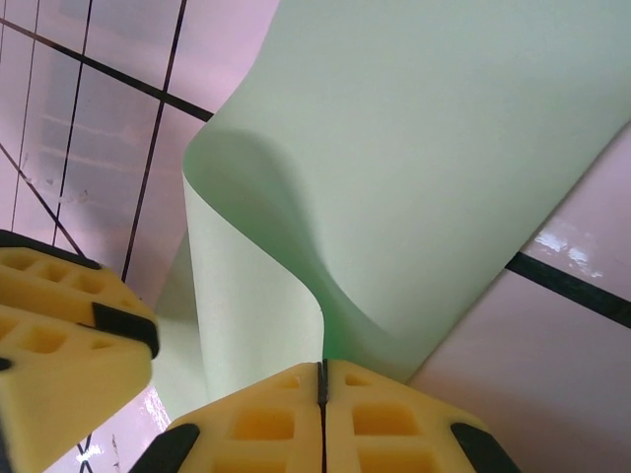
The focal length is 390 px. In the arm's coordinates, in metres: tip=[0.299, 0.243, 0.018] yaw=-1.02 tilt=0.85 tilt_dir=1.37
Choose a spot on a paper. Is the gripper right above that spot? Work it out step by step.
Paper: at (395, 143)
Where the gripper would land: (346, 375)
Gap right in the picture ≈ 0.018 m
Gap up in the picture ≈ 0.057 m
Picture right, in the arm's axes = (cos(yaw), sin(yaw)) = (cos(-1.02), sin(-1.02)) = (0.523, -0.852)
Picture up, in the arm's axes = (-sin(yaw), cos(yaw)) = (0.852, 0.523)
Move = gap right × picture right + gap up × picture up = 0.018 × (0.523, -0.852) + 0.057 × (0.852, 0.523) = (0.058, 0.014) m
Target = tip + move = (0.299, 0.243) + (0.058, 0.014) = (0.357, 0.257) m
Distance to move = √(0.058² + 0.014²) = 0.060 m
Lined up (within 0.02 m)? 0.060 ≥ 0.02, so no
